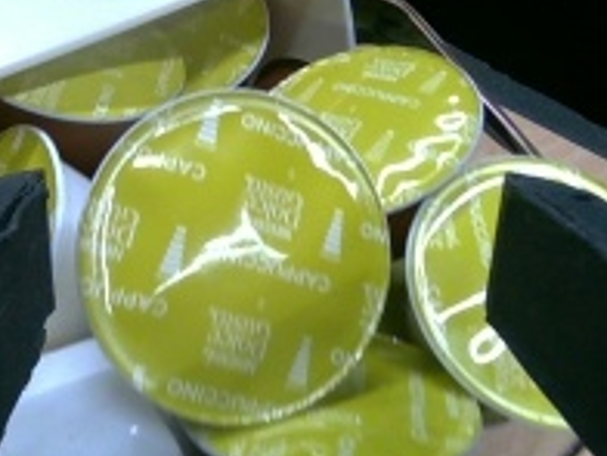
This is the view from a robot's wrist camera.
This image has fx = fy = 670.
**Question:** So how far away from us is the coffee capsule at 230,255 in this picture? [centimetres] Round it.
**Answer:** 11 cm

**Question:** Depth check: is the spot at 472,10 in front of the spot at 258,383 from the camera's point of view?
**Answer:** No

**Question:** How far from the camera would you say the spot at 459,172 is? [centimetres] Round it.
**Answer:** 14 cm

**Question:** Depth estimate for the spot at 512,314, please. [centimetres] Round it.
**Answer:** 10 cm

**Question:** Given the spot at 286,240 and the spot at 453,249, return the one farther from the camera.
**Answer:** The spot at 453,249

